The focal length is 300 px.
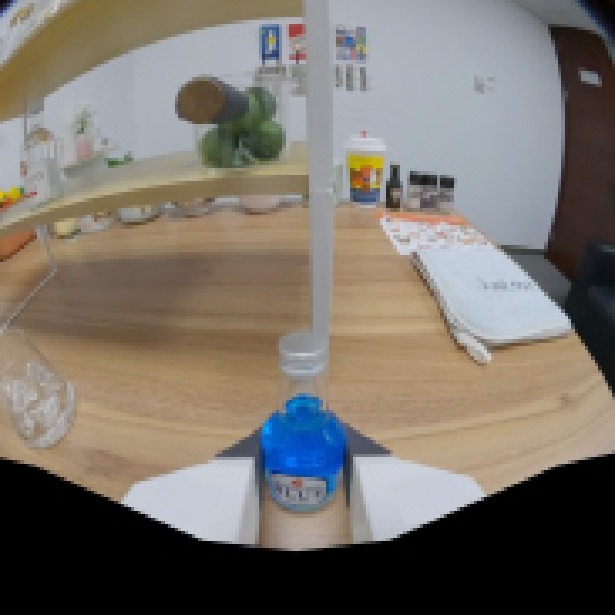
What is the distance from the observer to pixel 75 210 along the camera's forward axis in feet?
0.445

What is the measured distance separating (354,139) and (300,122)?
140.8 cm

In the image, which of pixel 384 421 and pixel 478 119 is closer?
pixel 384 421

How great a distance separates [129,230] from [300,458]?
24.02 inches

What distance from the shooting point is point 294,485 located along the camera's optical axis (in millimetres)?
101

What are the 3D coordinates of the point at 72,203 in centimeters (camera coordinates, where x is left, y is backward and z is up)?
(15.0, -13.3, 6.4)

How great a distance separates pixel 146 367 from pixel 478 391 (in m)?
0.294

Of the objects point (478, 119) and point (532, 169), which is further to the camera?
point (532, 169)

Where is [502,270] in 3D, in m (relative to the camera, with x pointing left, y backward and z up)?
(-0.271, -0.340, 0.046)

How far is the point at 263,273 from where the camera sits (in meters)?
0.370

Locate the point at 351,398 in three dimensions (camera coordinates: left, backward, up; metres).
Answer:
(-0.034, -0.218, -0.070)

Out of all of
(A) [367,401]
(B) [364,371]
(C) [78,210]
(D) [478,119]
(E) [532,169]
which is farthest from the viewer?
(E) [532,169]

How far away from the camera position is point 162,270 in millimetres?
381

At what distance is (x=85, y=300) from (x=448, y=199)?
698 millimetres

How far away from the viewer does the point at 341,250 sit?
16.64 inches

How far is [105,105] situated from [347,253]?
1884mm

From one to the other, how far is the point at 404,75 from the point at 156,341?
2065 mm

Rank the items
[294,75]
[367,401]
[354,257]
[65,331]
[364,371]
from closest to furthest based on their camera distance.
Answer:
[367,401]
[364,371]
[65,331]
[354,257]
[294,75]

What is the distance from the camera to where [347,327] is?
0.285m

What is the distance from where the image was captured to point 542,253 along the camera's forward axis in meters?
2.157

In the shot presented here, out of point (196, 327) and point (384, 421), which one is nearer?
point (384, 421)

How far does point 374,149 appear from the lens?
49.6 cm

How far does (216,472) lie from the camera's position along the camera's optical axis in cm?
8.5
